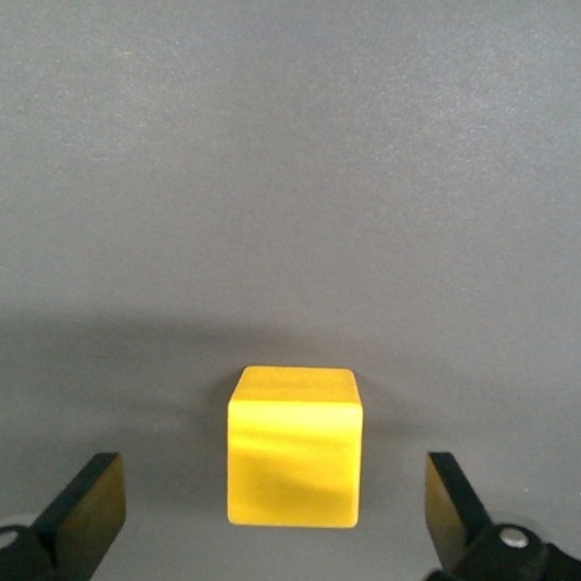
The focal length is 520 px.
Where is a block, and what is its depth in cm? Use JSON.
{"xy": [295, 445], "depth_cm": 19.2}
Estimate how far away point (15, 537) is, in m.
0.109
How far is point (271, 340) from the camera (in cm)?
23.8
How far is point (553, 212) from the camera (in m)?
0.231
